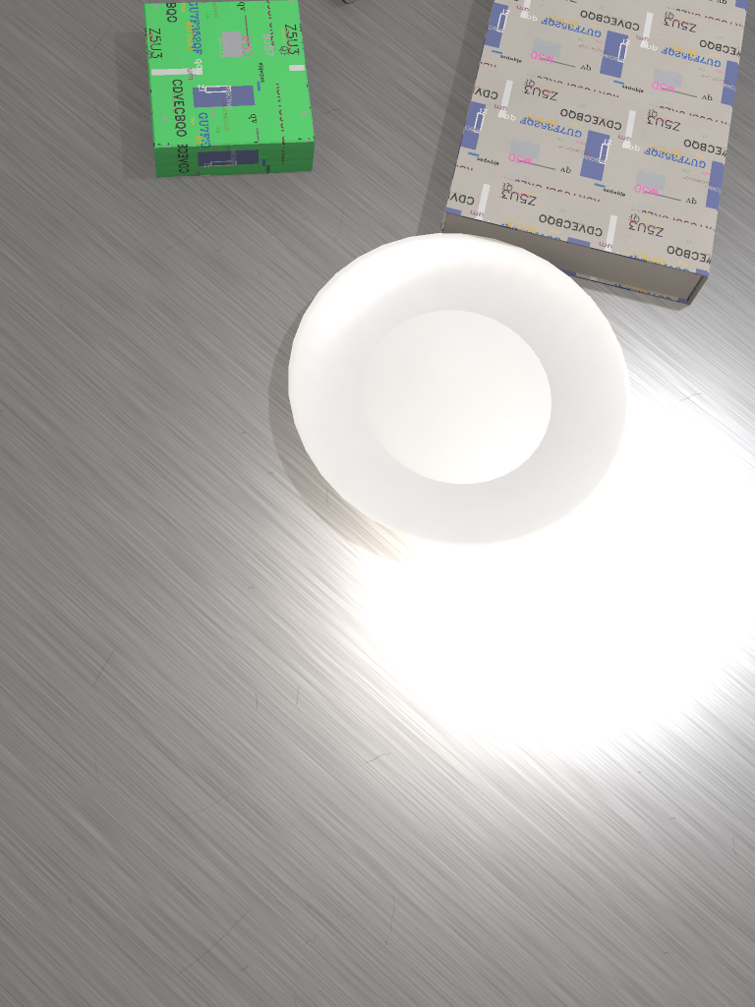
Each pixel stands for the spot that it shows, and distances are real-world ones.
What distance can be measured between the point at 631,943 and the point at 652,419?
0.236 m

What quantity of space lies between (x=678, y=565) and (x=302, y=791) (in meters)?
0.197

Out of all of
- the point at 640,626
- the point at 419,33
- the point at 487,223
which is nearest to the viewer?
the point at 640,626

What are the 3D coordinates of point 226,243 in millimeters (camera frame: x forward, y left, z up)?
(630, 72, 124)

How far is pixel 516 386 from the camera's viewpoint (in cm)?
61.4

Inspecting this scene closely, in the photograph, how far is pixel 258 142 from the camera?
621 mm

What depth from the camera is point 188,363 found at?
1.988 feet

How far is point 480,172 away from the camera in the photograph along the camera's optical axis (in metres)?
0.625

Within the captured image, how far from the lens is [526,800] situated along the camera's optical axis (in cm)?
55.2

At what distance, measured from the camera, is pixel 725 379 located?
0.632 metres

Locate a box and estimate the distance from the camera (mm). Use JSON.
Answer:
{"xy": [228, 88], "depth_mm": 629}

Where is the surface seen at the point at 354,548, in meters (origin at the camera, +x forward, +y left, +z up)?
(0.583, 0.010, -0.020)

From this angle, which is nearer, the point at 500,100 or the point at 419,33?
the point at 500,100

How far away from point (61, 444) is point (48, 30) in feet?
0.741

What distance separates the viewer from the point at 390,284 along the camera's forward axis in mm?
618

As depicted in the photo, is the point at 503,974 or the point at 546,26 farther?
the point at 546,26

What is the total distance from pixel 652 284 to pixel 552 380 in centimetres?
7.3

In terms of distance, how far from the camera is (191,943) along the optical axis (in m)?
0.519
